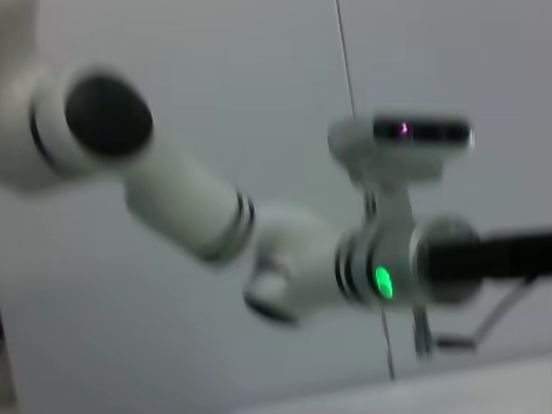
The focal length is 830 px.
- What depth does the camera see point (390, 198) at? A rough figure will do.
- Approx. 56 cm.
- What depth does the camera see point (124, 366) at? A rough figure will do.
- Approx. 89 cm.
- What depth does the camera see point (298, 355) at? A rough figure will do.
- Approx. 90 cm.
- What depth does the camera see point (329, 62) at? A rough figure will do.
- Approx. 88 cm.
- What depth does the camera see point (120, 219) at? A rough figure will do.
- Approx. 88 cm.
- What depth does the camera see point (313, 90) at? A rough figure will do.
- Approx. 88 cm.
